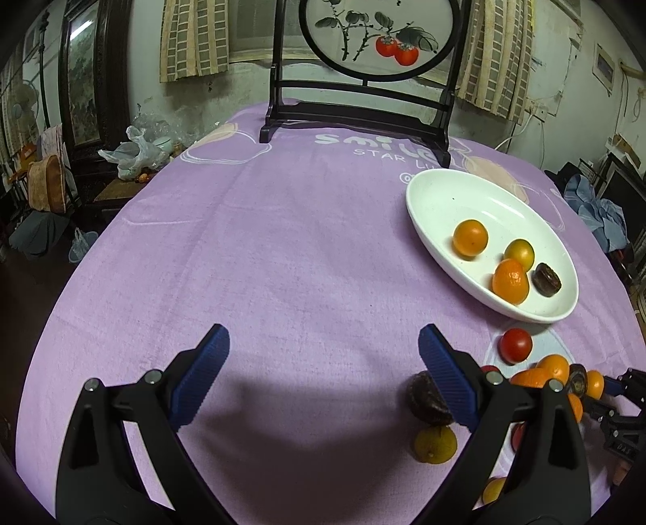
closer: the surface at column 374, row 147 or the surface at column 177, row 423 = the surface at column 177, row 423
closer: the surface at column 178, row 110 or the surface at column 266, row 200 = the surface at column 266, row 200
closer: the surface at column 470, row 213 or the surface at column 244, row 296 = the surface at column 244, row 296
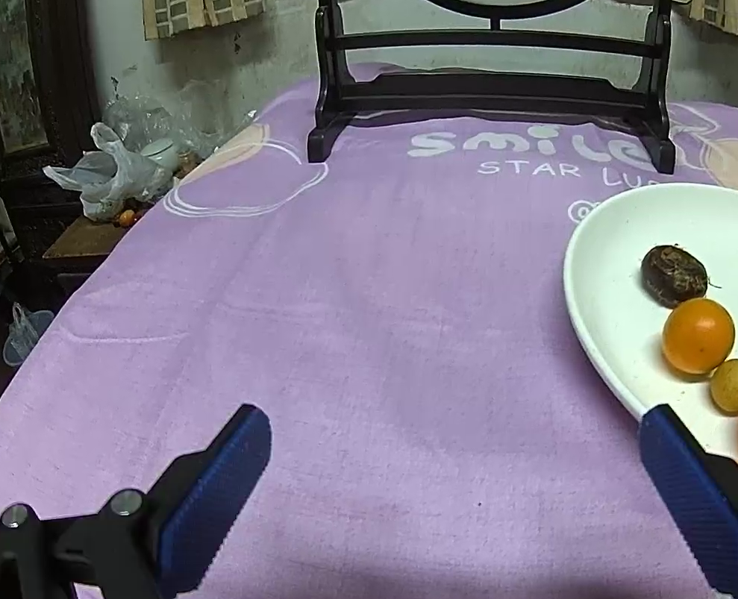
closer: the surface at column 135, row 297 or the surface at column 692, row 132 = the surface at column 135, row 297
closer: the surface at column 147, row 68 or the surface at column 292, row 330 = the surface at column 292, row 330
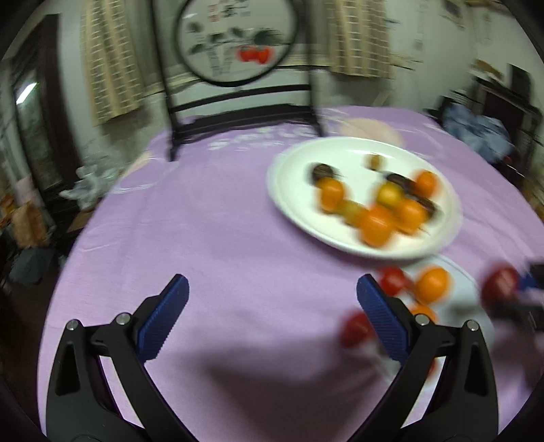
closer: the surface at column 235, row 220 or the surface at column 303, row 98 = the surface at column 235, row 220
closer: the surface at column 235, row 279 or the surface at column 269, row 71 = the surface at column 235, row 279
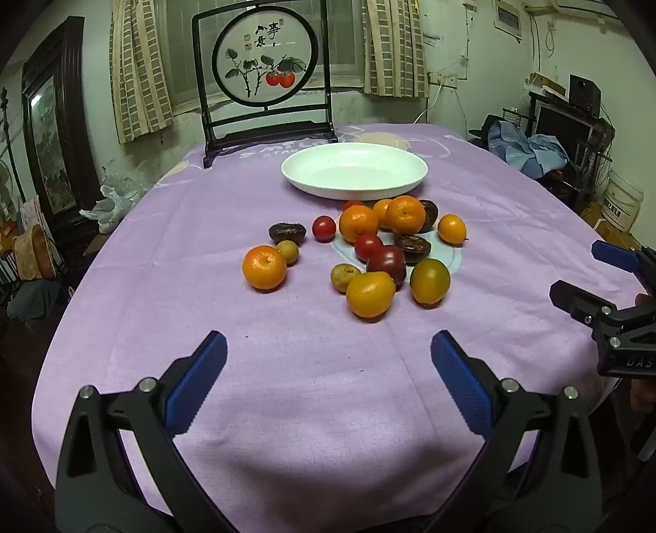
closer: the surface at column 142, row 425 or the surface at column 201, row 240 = the surface at column 142, row 425
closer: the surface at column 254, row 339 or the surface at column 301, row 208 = the surface at column 254, row 339
